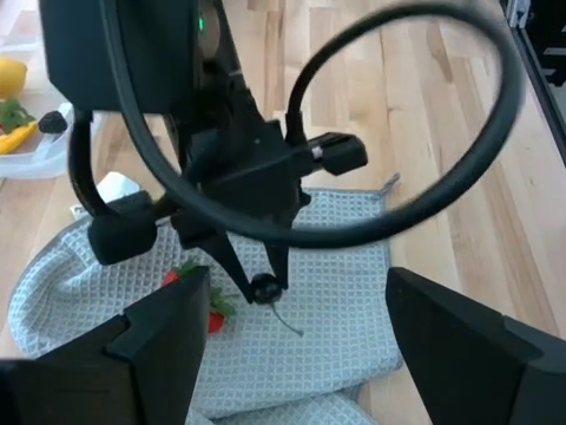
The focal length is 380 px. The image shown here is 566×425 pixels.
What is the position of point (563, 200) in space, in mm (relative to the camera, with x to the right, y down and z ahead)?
(285, -13, 400)

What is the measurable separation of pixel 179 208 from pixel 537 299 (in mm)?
322

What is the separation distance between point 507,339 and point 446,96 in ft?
1.49

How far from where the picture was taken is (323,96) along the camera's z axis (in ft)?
1.48

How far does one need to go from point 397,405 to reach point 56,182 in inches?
14.79

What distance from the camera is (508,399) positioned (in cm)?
6.2

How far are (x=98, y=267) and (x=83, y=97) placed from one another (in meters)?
0.21

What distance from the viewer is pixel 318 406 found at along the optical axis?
285 millimetres

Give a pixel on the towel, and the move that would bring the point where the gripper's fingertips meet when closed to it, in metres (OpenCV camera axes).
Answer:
(343,260), offset (0.050, 0.023, 0.241)

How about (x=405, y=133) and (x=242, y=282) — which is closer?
(x=242, y=282)

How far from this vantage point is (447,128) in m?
0.44

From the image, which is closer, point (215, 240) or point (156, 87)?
point (156, 87)

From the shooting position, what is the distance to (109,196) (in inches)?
14.30

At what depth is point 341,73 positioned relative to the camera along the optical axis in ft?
1.54

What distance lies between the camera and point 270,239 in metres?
0.13

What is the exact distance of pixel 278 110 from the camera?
0.44m

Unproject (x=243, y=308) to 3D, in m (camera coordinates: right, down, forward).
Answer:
(-0.034, 0.082, 0.324)

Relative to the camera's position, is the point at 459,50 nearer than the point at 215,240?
No
